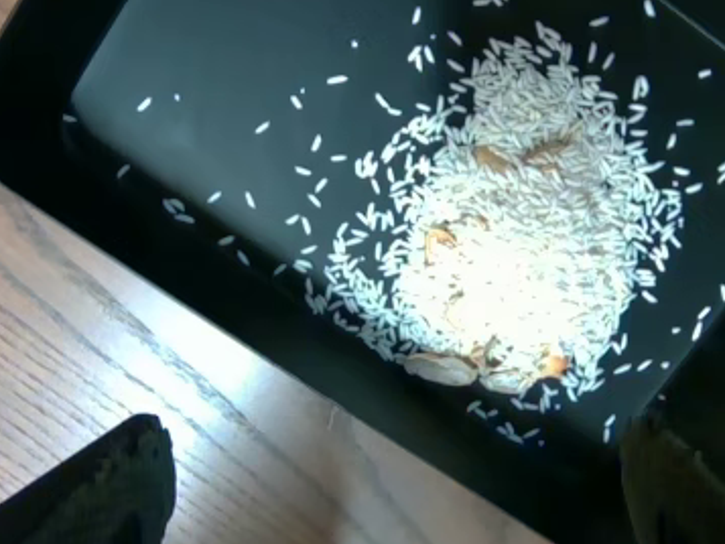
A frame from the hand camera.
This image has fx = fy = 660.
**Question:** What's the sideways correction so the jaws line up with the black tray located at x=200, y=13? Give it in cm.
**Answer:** 6.9 cm left.

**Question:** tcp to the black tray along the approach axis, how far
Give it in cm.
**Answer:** Close to 17.3 cm.

